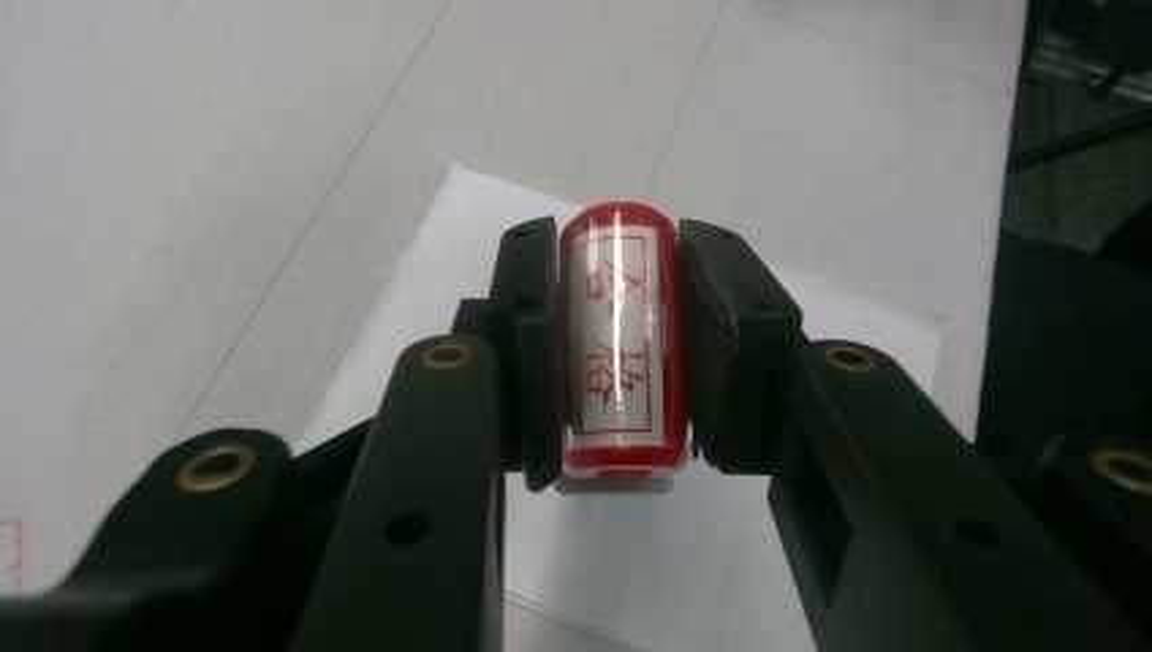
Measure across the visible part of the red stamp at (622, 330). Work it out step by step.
Actual size ≈ 5.0 cm
Edge pixels: (620, 202), (625, 481)
Size in pixels = √((625 − 620)² + (481 − 202)²) = 279 px
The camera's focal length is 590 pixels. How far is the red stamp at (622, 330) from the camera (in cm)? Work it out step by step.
Distance from the camera = focal length × actual size / size in pixels = 590 × 5.0 / 279 = 10.6 cm
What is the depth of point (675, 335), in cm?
10.4
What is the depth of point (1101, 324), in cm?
26.0
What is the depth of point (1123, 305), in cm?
26.6
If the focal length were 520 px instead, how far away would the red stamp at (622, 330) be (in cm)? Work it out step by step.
Distance from the camera = focal length × actual size / size in pixels = 520 × 5.0 / 279 = 9.3 cm
